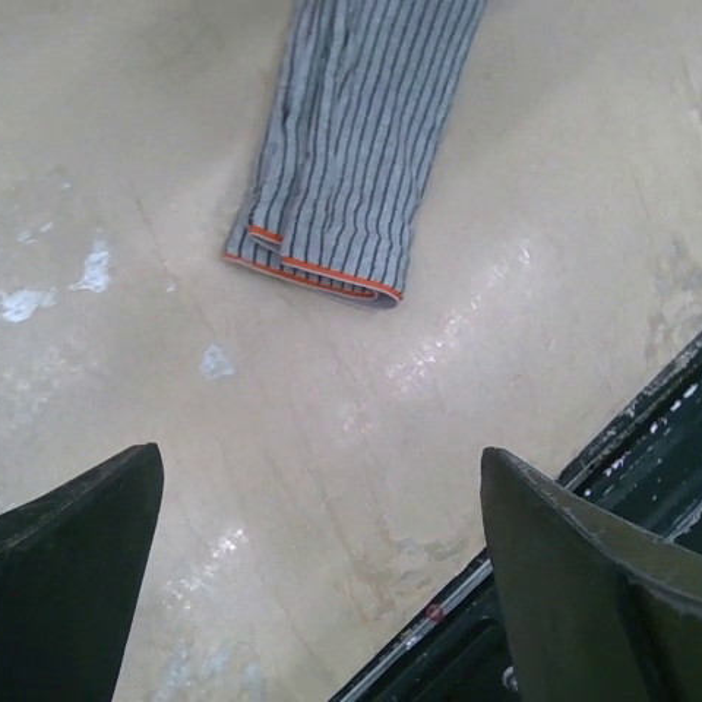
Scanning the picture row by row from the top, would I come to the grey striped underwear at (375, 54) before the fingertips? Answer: Yes.
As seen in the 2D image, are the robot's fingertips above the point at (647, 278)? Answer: No.
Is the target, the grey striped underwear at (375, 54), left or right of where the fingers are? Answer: Right for the grey striped underwear at (375, 54).
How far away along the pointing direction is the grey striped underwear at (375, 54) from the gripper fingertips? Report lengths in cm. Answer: About 24.4 cm.
